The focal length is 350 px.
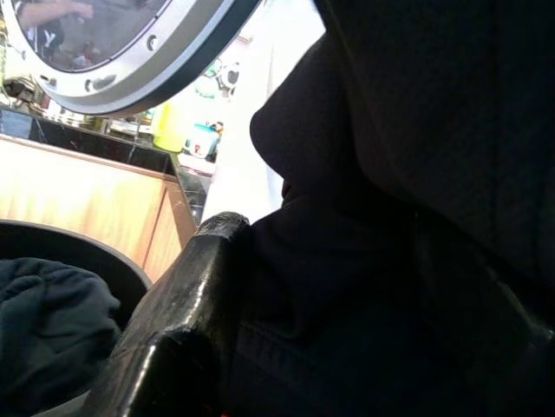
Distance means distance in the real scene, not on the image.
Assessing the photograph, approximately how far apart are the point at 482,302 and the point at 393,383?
3.3cm

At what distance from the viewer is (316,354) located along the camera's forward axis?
90mm

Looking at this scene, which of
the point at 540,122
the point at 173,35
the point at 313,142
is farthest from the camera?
the point at 173,35

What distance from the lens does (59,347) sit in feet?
0.995

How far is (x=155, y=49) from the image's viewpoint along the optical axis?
10.27 inches

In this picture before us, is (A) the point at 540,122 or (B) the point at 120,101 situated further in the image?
(B) the point at 120,101

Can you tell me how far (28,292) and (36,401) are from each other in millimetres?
102

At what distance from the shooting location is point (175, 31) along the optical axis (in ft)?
0.823

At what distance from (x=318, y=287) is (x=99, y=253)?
1.344 feet

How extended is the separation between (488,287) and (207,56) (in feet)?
0.856

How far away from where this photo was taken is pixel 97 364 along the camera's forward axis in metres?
0.311

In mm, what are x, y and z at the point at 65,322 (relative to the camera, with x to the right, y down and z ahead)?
(-197, 110, 321)

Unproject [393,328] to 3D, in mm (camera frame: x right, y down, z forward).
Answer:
(30, 32, 89)

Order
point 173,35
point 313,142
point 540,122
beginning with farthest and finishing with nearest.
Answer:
1. point 173,35
2. point 313,142
3. point 540,122

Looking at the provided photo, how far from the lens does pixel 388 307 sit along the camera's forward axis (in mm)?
91

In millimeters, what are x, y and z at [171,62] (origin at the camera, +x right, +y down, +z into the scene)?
(-81, -107, 265)

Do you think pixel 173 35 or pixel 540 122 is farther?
pixel 173 35

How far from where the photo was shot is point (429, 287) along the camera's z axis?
0.276 ft

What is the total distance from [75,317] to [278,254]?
316 millimetres

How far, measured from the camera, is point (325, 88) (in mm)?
75

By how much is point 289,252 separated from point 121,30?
276 mm

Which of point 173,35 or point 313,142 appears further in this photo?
point 173,35

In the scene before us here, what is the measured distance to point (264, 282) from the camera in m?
0.096
